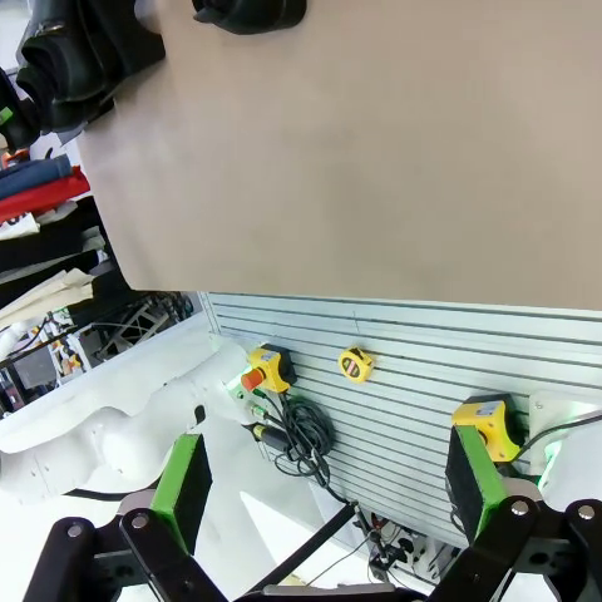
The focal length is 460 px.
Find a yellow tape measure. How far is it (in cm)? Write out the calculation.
Pixel: (355, 363)
Edges: (343, 352), (368, 377)
Span in pixels = √((368 − 343)² + (377 − 352)²) = 35 px
Physical span ≈ 5.9 cm
Distance from the camera = focal length × physical span / span in pixels = 460 × 5.9 / 35 = 77.5 cm
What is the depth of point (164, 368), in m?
2.08
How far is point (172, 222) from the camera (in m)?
0.74
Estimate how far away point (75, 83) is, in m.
0.49
